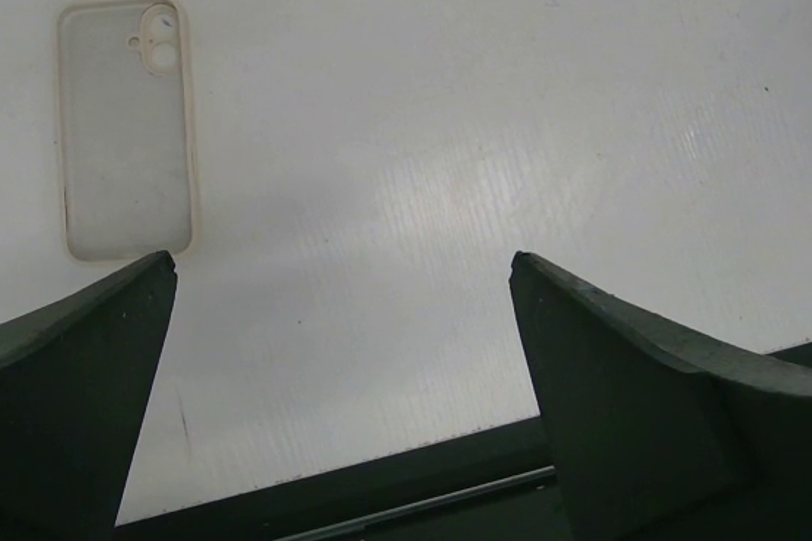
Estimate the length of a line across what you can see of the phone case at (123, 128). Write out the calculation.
Real span ~ 7.5 cm
Edge pixels: (58, 131), (189, 126)
Apparent span = sqrt((189 - 58)**2 + (131 - 126)**2) = 131 px
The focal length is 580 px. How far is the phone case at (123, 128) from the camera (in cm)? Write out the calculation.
Distance = focal length * real span / apparent span = 580 * 7.5 / 131 = 33.2 cm
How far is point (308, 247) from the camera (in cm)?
32.3
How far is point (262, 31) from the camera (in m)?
0.328
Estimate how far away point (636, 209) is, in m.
0.325
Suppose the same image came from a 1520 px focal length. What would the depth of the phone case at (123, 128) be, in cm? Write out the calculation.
Distance = focal length * real span / apparent span = 1520 * 7.5 / 131 = 87.0 cm
